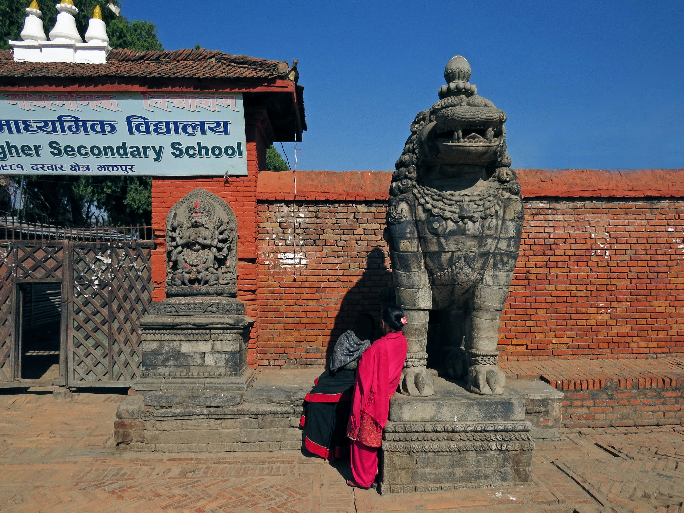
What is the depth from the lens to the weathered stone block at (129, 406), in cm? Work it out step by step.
Edges: (118, 406), (142, 406)
Real span across the view ≈ 25.7 cm
Span in pixels = 142 − 118 = 24 px
Focal length ≈ 440 px
Distance = focal length × real span ÷ span in pixels = 440 × 25.7 ÷ 24 = 471.2 cm
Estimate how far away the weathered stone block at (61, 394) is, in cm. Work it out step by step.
Edges: (52, 394), (71, 392)
Real span across the view ≈ 27.4 cm
Span in pixels = √((71 − 52)² + (394 − 392)²) = 19 px
Distance = focal length × real span ÷ span in pixels = 440 × 27.4 ÷ 19 = 634.5 cm
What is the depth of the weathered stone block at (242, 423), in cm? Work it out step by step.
Edges: (221, 425), (258, 422)
Real span across the view ≈ 37.9 cm
Span in pixels = √((258 − 221)² + (425 − 422)²) = 37 px
Distance = focal length × real span ÷ span in pixels = 440 × 37.9 ÷ 37 = 450.7 cm
